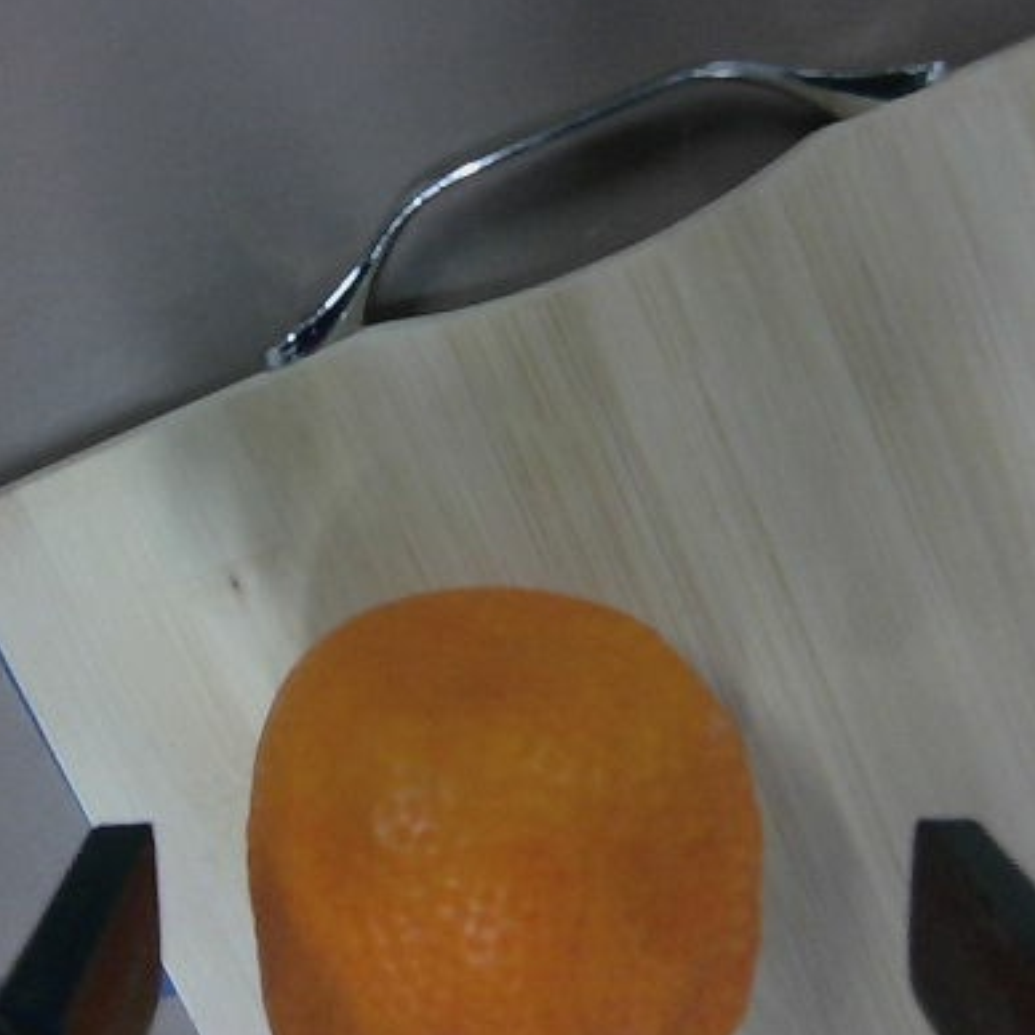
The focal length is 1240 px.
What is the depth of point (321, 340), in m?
0.211
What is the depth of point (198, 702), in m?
0.219
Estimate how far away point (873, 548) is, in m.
0.205
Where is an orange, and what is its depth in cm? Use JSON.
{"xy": [508, 812], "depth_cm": 14.4}
